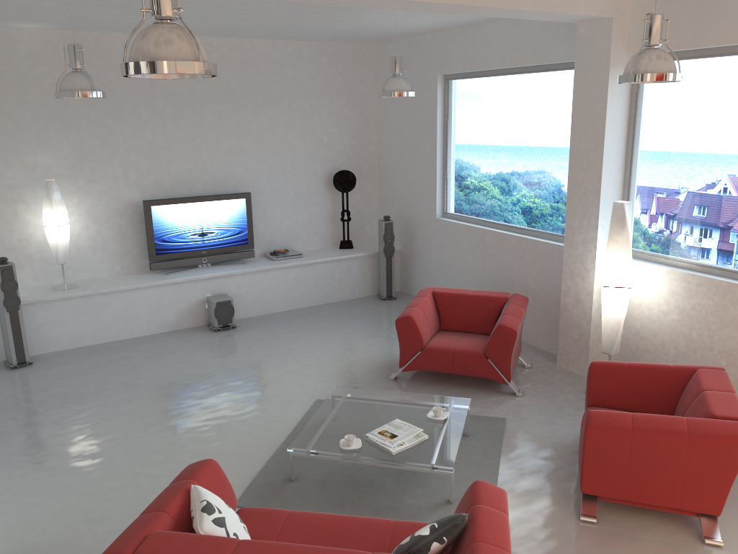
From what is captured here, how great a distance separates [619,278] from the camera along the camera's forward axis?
5499mm

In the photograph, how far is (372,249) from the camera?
9.17 m

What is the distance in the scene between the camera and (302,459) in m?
4.84

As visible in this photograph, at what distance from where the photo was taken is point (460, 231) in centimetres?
799

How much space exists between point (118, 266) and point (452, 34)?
16.3 feet

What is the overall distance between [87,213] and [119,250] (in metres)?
0.58

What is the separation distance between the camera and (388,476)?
181 inches

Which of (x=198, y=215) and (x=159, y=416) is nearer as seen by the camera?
(x=159, y=416)

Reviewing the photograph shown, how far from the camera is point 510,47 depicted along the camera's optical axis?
681 cm

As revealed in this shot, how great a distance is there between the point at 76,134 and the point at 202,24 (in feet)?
6.60

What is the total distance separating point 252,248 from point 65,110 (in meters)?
2.74

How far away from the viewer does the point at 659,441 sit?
386cm

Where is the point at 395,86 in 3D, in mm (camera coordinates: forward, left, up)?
(6438, -265, 1920)

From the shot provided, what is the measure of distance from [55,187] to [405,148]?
4.41 metres

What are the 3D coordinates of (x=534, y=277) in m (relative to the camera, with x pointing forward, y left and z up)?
(6.98, -1.81, 0.00)

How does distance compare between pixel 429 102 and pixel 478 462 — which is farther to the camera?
pixel 429 102

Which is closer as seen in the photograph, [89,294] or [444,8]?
[444,8]

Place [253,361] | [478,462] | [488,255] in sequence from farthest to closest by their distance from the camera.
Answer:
[488,255] → [253,361] → [478,462]

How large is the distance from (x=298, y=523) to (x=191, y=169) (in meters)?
5.74

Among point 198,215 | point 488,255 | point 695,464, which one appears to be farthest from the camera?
point 198,215

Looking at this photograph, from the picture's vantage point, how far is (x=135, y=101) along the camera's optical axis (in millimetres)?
7668

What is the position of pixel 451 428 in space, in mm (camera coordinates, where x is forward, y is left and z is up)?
(4691, -606, -1113)

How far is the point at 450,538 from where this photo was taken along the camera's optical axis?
9.57ft
